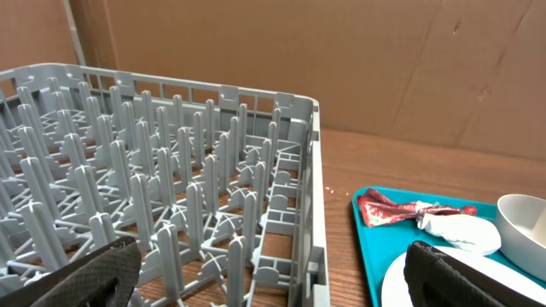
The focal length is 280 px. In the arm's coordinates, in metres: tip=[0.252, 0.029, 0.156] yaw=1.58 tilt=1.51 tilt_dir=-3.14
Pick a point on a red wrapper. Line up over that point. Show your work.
Red wrapper: pixel (384, 212)
Spot straight below the gripper: below the image
Gap right in the image ≈ 0.160 m
Gap up in the image ≈ 0.208 m
Image right, in the arm's axes = (cos(yaw), sin(yaw)) = (cos(1.58), sin(1.58)) = (-0.009, 1.000)
Image up, in the arm's axes = (-sin(yaw), cos(yaw)) = (-1.000, -0.009)
Move = gap right · image right + gap up · image up = 0.160 · (-0.009, 1.000) + 0.208 · (-1.000, -0.009) = (-0.209, 0.158) m
Target = tip + move = (0.252, 0.029) + (-0.209, 0.158) = (0.043, 0.187) m
Length of the move = √((-0.209)² + 0.158²) = 0.262 m
Lined up to begin with (within 0.02 m)? 0.262 ≥ 0.02, so no
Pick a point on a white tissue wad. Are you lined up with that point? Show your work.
White tissue wad: pixel (469, 231)
Spot straight below the gripper: below the image
Gap right in the image ≈ 0.243 m
Gap up in the image ≈ 0.168 m
Image right, in the arm's axes = (cos(yaw), sin(yaw)) = (cos(1.58), sin(1.58)) = (-0.009, 1.000)
Image up, in the arm's axes = (-sin(yaw), cos(yaw)) = (-1.000, -0.009)
Move = gap right · image right + gap up · image up = 0.243 · (-0.009, 1.000) + 0.168 · (-1.000, -0.009) = (-0.170, 0.241) m
Target = tip + move = (0.252, 0.029) + (-0.170, 0.241) = (0.082, 0.270) m
Length of the move = √((-0.170)² + 0.241²) = 0.295 m
Lined up (within 0.02 m)? 0.295 ≥ 0.02, so no
